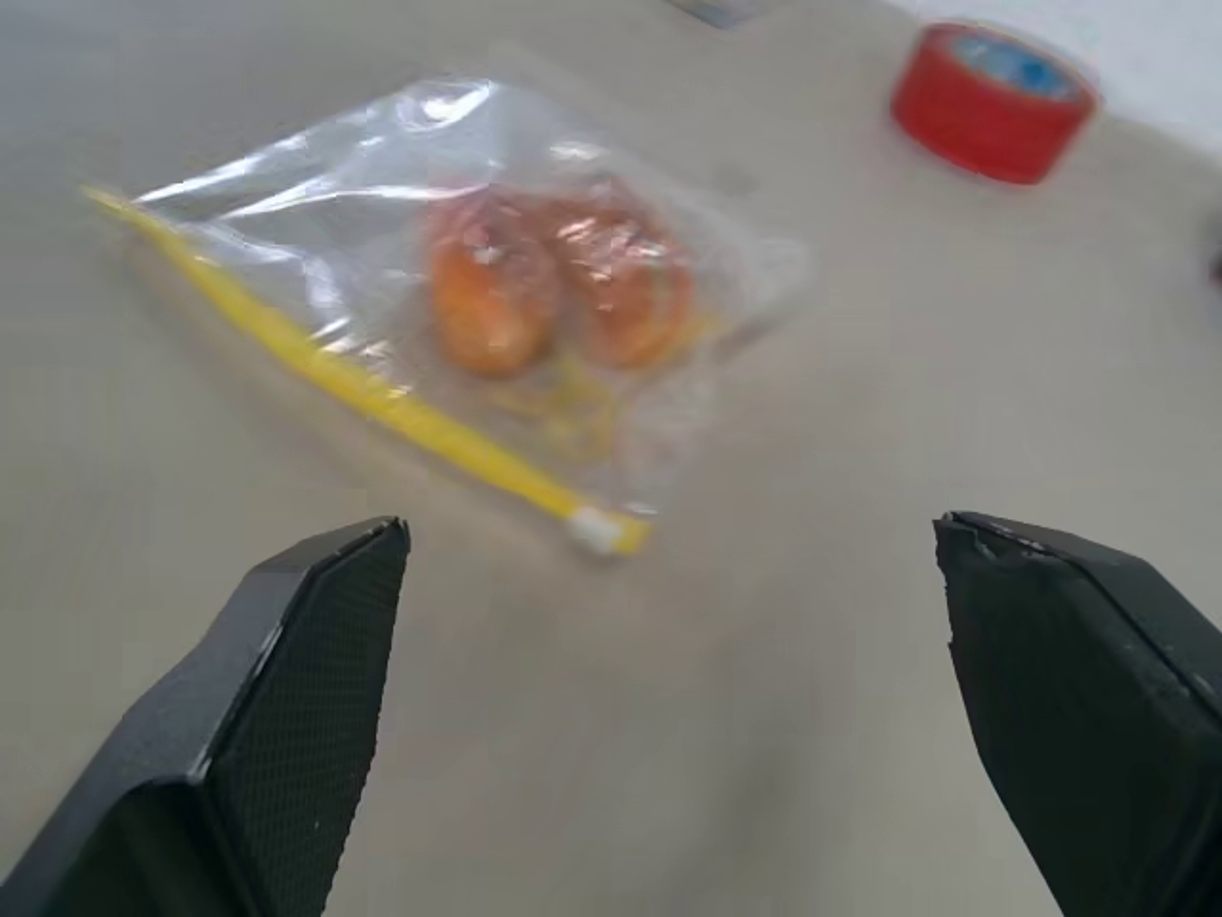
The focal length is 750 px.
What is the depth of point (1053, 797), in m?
0.073
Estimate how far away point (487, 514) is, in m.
0.199
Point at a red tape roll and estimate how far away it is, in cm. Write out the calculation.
Location: (986, 100)
Edges: (908, 62), (1071, 143)
Size in pixels = √((1071 − 908)² + (143 − 62)²) = 182 px
True size ≈ 10.2 cm
Depth = focal length × true size / size in pixels = 750 × 10.2 / 182 = 42.0 cm
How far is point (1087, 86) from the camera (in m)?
0.419
